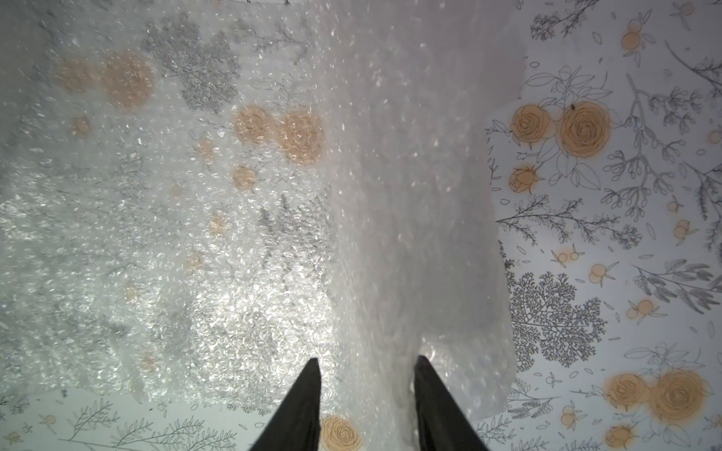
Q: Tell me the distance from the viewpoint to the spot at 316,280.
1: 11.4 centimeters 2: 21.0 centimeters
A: 2: 21.0 centimeters
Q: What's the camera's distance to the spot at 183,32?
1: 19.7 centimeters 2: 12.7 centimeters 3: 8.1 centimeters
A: 1: 19.7 centimeters
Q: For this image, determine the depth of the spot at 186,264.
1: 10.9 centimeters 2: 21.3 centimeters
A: 2: 21.3 centimeters
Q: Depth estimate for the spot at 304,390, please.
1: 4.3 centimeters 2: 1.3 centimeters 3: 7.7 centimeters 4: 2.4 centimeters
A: 3: 7.7 centimeters
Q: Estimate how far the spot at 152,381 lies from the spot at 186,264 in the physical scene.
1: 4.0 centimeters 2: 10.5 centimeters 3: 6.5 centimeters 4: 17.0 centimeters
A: 2: 10.5 centimeters
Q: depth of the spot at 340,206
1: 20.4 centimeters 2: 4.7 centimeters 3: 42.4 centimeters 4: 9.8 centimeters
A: 1: 20.4 centimeters
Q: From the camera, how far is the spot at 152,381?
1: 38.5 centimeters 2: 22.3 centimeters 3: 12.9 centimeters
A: 2: 22.3 centimeters
